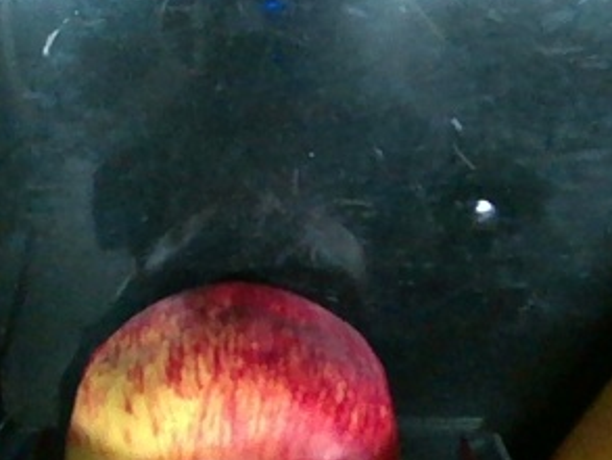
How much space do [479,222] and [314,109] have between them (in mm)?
46

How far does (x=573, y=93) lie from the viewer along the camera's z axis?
0.579 feet

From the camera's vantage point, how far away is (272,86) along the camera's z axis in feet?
0.581

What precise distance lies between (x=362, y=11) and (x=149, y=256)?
74mm

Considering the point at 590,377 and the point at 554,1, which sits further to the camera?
the point at 590,377

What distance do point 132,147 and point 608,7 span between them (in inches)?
4.27

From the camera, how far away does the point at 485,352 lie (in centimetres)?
19.5

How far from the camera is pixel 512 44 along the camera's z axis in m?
0.174

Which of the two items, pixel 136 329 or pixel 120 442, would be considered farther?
pixel 136 329

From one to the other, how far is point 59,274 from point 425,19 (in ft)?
0.335

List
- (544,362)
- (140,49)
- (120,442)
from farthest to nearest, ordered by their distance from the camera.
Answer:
(544,362) → (140,49) → (120,442)

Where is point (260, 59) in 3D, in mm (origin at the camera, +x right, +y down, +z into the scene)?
(-10, -37, 175)

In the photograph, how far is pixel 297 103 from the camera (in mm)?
178

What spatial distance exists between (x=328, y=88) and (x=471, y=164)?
0.036 meters

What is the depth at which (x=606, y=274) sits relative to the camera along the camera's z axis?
0.620 feet

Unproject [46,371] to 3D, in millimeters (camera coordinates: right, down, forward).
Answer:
(-63, 34, 198)

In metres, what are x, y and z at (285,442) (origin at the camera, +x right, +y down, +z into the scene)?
(-0.003, 0.033, 0.130)

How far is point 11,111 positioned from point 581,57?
0.126 meters

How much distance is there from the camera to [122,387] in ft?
0.453

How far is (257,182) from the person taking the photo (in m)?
0.184

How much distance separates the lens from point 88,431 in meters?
0.137

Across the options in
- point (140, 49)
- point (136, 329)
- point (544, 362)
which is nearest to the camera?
point (136, 329)
